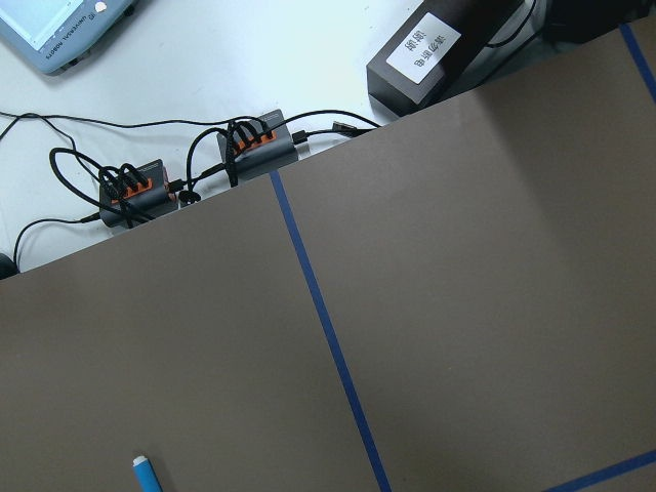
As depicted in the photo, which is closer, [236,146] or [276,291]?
[276,291]

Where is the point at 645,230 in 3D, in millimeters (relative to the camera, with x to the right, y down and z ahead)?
(314, -14, 468)

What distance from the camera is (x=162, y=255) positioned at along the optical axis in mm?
513

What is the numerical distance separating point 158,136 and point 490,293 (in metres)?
0.475

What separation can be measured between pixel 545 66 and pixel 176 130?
46.2 centimetres

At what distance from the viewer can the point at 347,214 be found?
1.639 ft

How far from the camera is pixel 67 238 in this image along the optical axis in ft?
2.104

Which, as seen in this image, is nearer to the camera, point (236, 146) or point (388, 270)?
point (388, 270)

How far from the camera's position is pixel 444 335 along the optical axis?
473mm

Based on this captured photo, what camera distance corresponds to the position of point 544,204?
48.1 cm

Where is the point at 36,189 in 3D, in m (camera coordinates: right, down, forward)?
(-0.407, -0.077, 0.658)

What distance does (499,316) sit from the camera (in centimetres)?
47.0

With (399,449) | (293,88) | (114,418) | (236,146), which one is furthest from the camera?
(293,88)

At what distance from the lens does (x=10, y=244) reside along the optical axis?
25.58 inches

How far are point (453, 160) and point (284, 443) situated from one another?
0.337 meters

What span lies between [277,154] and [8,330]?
1.187ft

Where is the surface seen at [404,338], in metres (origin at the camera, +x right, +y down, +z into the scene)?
(0.077, 0.095, 0.476)

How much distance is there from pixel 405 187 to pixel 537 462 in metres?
0.296

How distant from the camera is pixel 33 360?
51.1 cm

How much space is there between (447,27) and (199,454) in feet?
1.789

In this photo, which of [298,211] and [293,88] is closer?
[298,211]

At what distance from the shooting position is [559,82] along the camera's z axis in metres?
0.496

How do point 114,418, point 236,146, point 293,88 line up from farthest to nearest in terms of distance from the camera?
1. point 293,88
2. point 236,146
3. point 114,418
